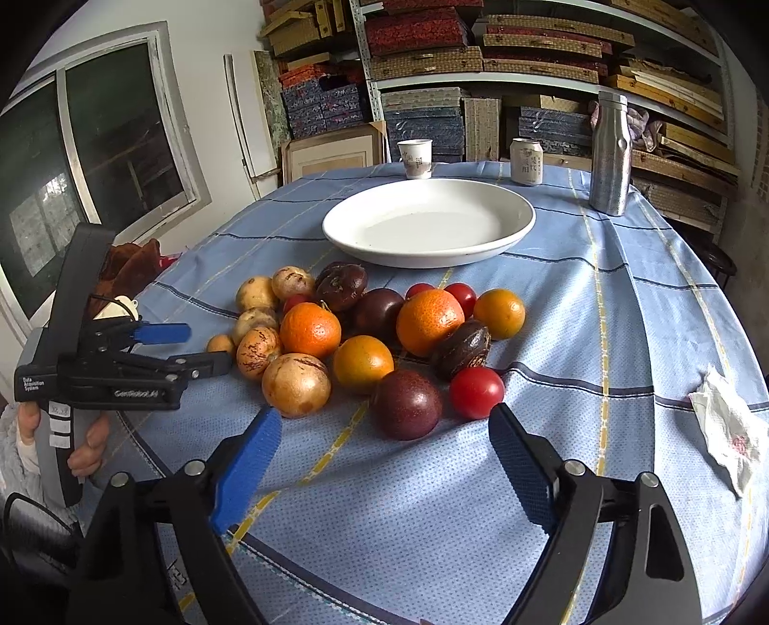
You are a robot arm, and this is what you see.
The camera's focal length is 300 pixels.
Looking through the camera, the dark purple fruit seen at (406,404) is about 14.6cm away.
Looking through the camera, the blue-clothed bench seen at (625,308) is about 20.0cm away.
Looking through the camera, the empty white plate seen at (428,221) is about 36.5cm away.
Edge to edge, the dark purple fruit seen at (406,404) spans 3.8cm.
